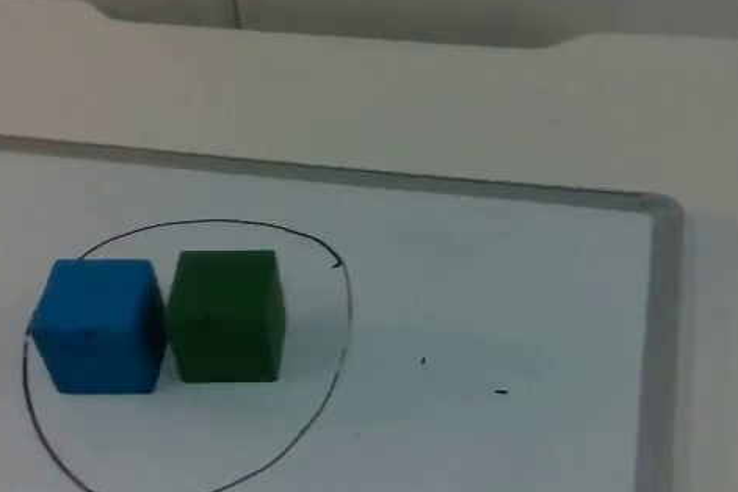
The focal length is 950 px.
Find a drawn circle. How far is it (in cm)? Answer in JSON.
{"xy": [63, 466], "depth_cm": 47.3}
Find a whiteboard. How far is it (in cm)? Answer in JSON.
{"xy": [477, 478], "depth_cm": 45.3}
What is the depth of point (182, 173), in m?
0.624
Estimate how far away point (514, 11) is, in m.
0.734
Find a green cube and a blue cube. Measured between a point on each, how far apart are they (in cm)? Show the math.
Green cube: at (226, 301), depth ≈ 46.6 cm
Blue cube: at (97, 326), depth ≈ 46.2 cm
Difference across the image ≈ 6.2 cm
Depth difference = 46.6 - 46.2 = 0.4 cm
Total distance = √(difference across the image² + depth difference²) = √(6.2² + 0.4²) = 6.2 cm
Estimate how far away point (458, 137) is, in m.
0.643
